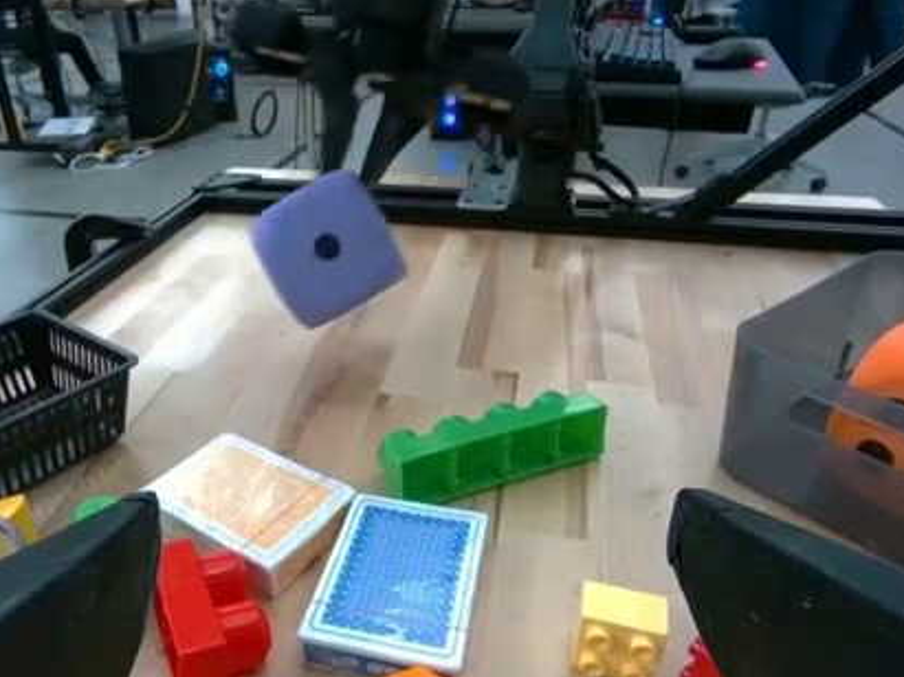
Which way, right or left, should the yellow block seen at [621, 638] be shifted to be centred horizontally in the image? left
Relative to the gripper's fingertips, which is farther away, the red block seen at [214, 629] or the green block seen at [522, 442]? green block
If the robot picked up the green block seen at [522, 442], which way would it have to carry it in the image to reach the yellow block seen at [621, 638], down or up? down
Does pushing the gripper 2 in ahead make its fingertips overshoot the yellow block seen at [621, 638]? No.
